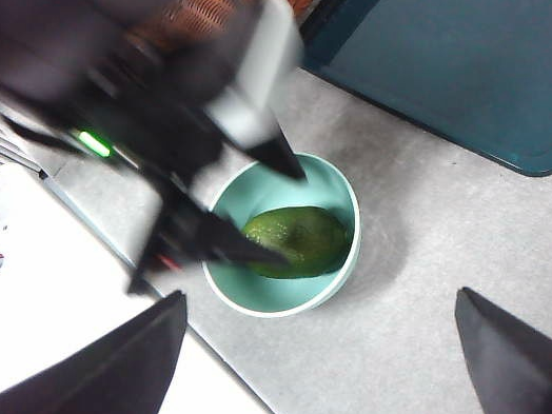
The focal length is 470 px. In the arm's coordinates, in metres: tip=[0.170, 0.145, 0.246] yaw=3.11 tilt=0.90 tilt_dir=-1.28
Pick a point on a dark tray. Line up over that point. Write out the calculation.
Dark tray: pixel (500, 57)
Where the gripper would land: (442, 382)
Error right in the image ≈ 0.071 m
Error up in the image ≈ 0.239 m
Image right, in the arm's axes = (cos(yaw), sin(yaw)) = (cos(3.11), sin(3.11)) = (-1.000, 0.032)
Image up, in the arm's axes = (-sin(yaw), cos(yaw)) = (-0.032, -1.000)
Move = error right × image right + error up × image up = 0.071 × (-1.000, 0.032) + 0.239 × (-0.032, -1.000) = (-0.079, -0.237) m
Goal = tip + move = (0.170, 0.145) + (-0.079, -0.237) = (0.091, -0.092) m
Length of the move = √((-0.079)² + (-0.237)²) = 0.250 m
Lined up before moving (within 0.02 m)? 0.250 ≥ 0.02, so no
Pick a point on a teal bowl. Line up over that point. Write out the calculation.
Teal bowl: pixel (257, 191)
Where the gripper would land: (442, 382)
Error right in the image ≈ -0.124 m
Error up in the image ≈ 0.139 m
Image right, in the arm's axes = (cos(yaw), sin(yaw)) = (cos(3.11), sin(3.11)) = (-1.000, 0.032)
Image up, in the arm's axes = (-sin(yaw), cos(yaw)) = (-0.032, -1.000)
Move = error right × image right + error up × image up = -0.124 × (-1.000, 0.032) + 0.139 × (-0.032, -1.000) = (0.120, -0.143) m
Goal = tip + move = (0.170, 0.145) + (0.120, -0.143) = (0.290, 0.002) m
Length of the move = √(0.120² + (-0.143)²) = 0.187 m
Lined up before moving (within 0.02 m)? 0.187 ≥ 0.02, so no
